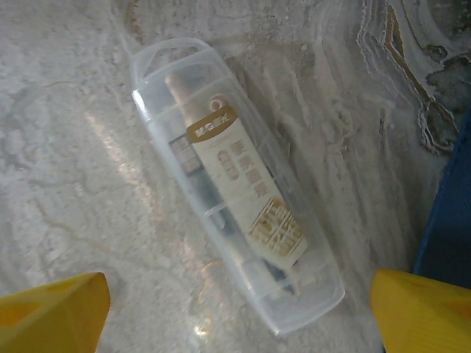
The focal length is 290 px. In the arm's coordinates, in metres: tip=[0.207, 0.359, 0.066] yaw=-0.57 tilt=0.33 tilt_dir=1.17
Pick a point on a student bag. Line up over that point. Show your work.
Student bag: at (452, 213)
Spot straight below the gripper: (244, 240)
Offset right in the image ≈ 0.094 m
Offset up in the image ≈ 0.013 m
Image right, in the arm's axes = (cos(yaw), sin(yaw)) = (cos(-0.57), sin(-0.57)) = (0.842, -0.540)
Image up, in the arm's axes = (-sin(yaw), cos(yaw)) = (0.540, 0.842)
Move = offset right × image right + offset up × image up = 0.094 × (0.842, -0.540) + 0.013 × (0.540, 0.842) = (0.086, -0.040) m
Target = tip + move = (0.207, 0.359) + (0.086, -0.040) = (0.293, 0.319) m
Length of the move = √(0.086² + (-0.040)²) = 0.095 m
Lined up before moving (within 0.02 m)? 0.095 ≥ 0.02, so no
